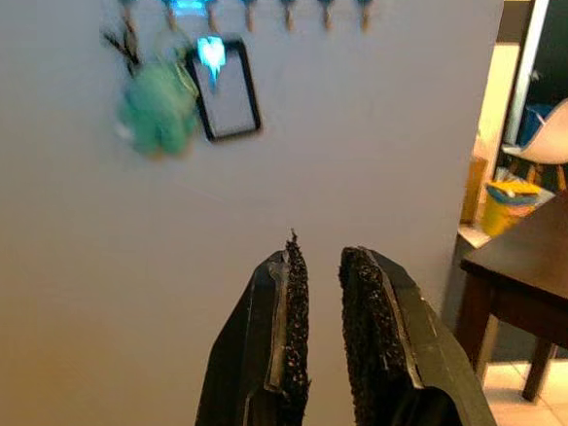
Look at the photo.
- estimated 3D distance, pixel (214, 42) to pixel (185, 128): 97 millimetres
- farther one between pixel (257, 318) and pixel (60, 6): pixel (60, 6)
- farther target (pixel (295, 388), pixel (190, 87)): pixel (190, 87)
- viewer distance to pixel (234, 43): 419 millimetres
